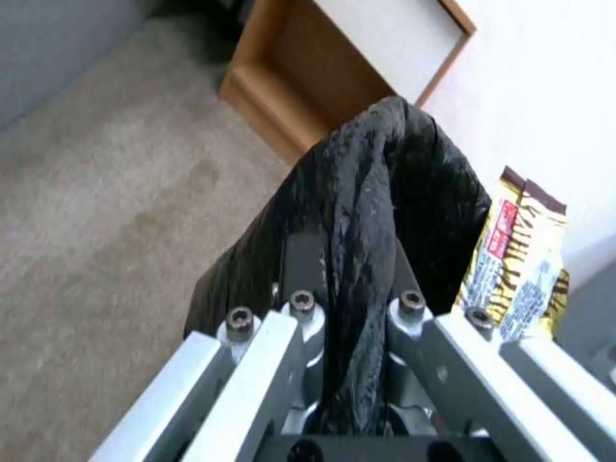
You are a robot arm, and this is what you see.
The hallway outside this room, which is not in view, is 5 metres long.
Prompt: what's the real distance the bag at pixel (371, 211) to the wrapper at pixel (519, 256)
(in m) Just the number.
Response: 0.165

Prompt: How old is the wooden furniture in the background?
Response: The photo cannot show that.

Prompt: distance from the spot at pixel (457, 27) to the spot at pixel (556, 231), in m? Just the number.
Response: 0.516

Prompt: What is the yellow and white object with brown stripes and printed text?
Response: It is a wrapper, apparently from a packaged snack.

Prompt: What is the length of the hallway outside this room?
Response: 5 metres.

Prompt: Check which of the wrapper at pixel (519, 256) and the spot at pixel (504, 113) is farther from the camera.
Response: spot at pixel (504, 113)

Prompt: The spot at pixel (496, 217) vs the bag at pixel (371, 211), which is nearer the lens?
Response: bag at pixel (371, 211)

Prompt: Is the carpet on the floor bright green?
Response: No, the carpet is a beige-grey colour.

